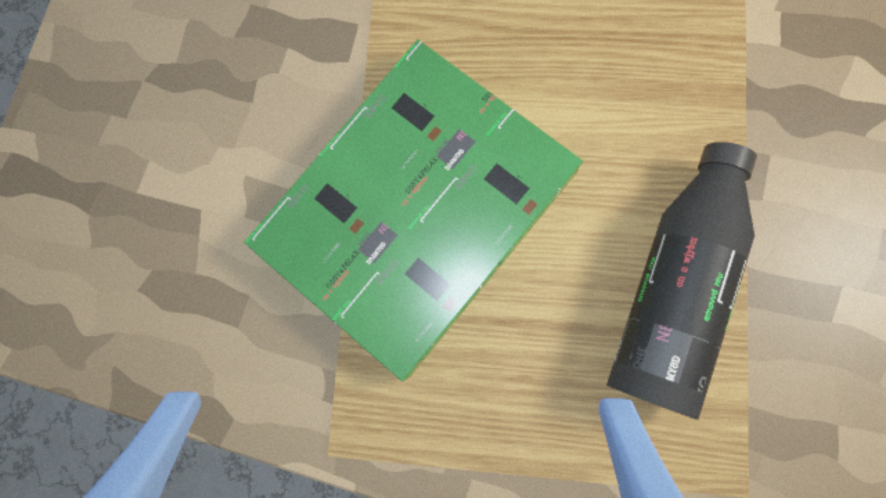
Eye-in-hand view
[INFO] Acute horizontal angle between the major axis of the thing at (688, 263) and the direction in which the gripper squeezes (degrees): 71
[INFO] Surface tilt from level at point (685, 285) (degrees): 18
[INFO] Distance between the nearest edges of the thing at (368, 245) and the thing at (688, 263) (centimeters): 5.8
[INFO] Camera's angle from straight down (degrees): 10
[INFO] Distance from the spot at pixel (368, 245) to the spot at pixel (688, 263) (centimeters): 18.8
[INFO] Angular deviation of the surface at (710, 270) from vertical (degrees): 86
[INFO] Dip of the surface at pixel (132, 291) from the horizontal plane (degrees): 0
